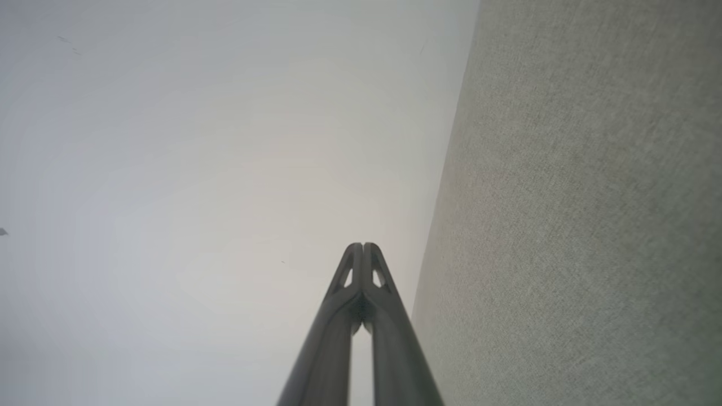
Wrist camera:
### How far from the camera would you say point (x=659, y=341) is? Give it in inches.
4.1 in

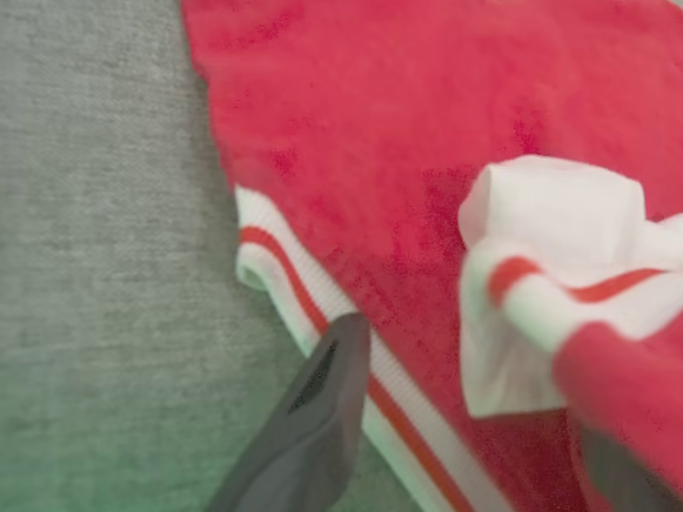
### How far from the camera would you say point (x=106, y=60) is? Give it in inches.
5.4 in

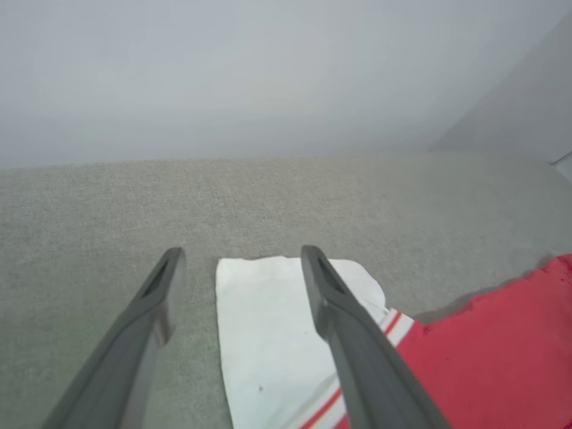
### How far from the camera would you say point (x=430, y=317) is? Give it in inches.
10.9 in

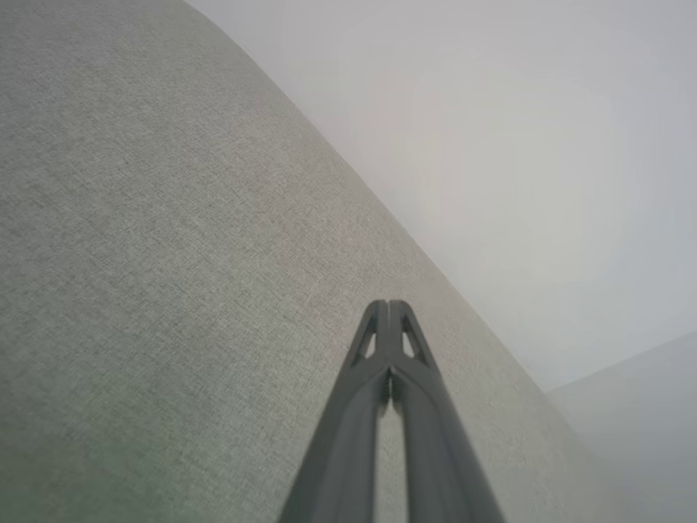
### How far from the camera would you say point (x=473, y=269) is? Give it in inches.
27.3 in

